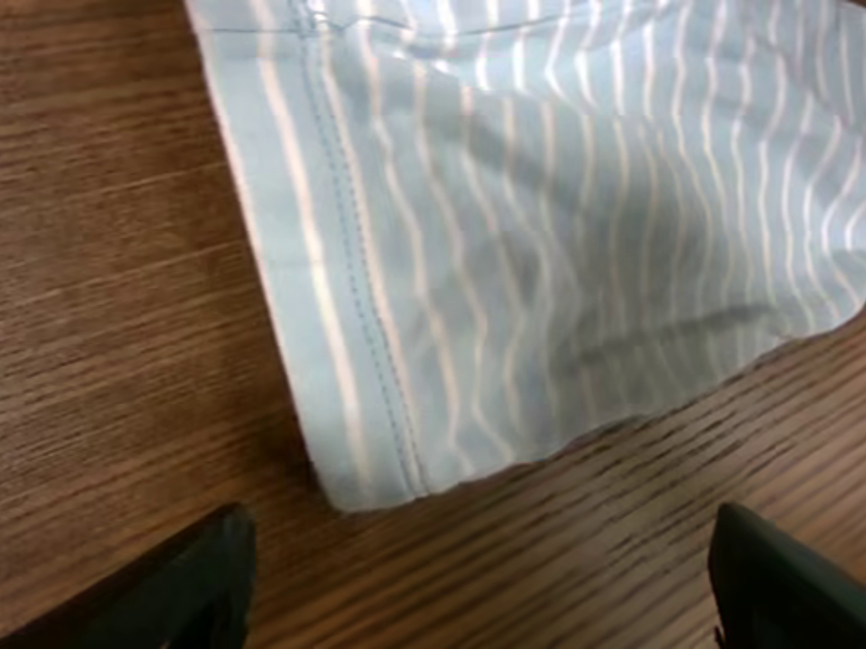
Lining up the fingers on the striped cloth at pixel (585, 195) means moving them 25 mm right and 37 mm up.
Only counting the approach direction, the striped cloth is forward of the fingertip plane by 77 mm.
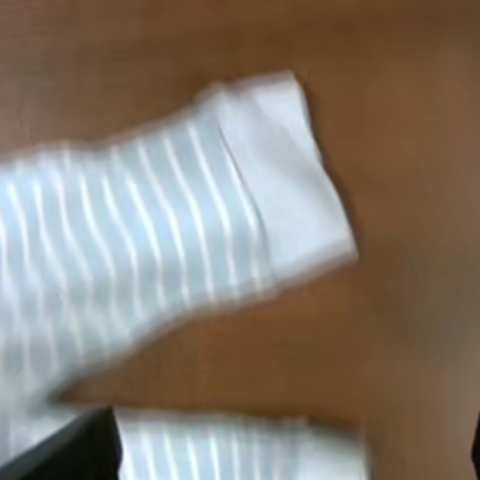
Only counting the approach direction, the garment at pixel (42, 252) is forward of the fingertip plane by 97 mm.
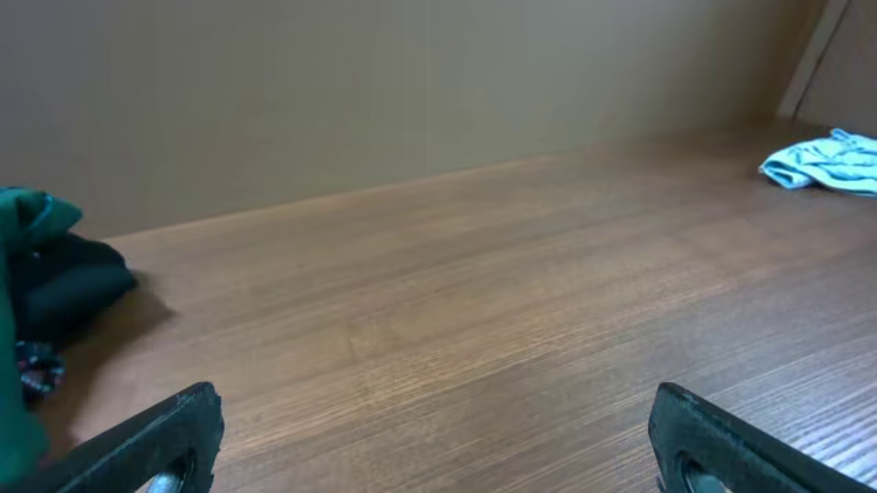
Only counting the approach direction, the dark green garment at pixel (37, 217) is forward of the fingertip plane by 252 mm.
